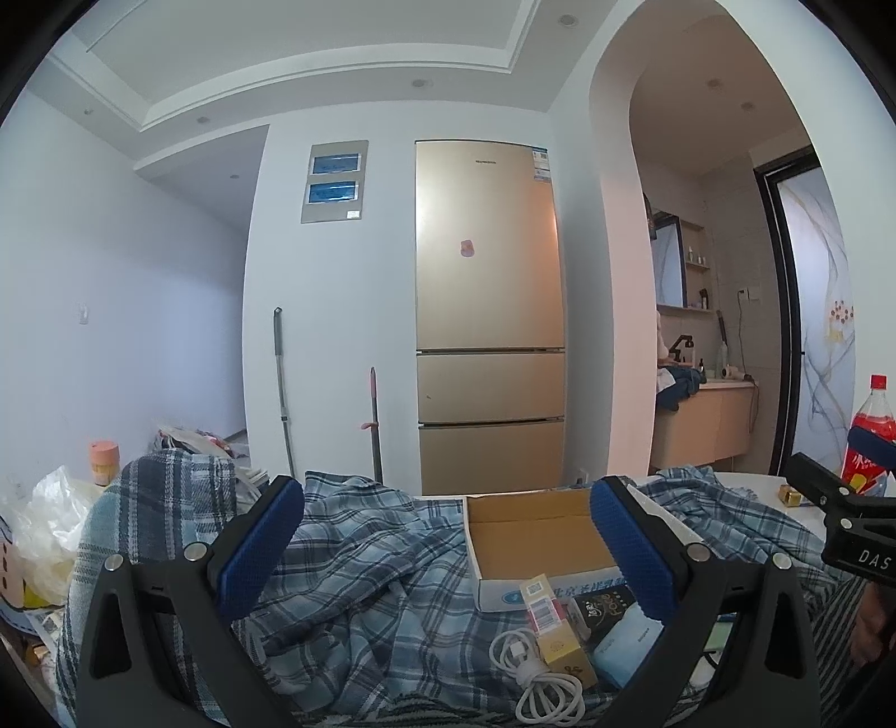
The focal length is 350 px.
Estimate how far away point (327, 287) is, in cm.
159.9
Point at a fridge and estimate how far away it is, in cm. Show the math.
Location: (490, 299)
Edge pixels: (417, 318), (563, 315)
Apparent size = √((563 − 417)² + (318 − 315)²) = 146 px
Actual size ≈ 52.0 cm
Distance = focal length × actual size / apparent size = 350 × 52.0 / 146 = 124.7 cm
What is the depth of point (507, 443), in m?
1.19
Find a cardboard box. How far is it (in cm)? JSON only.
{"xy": [561, 651], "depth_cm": 15.0}
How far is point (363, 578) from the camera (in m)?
0.27
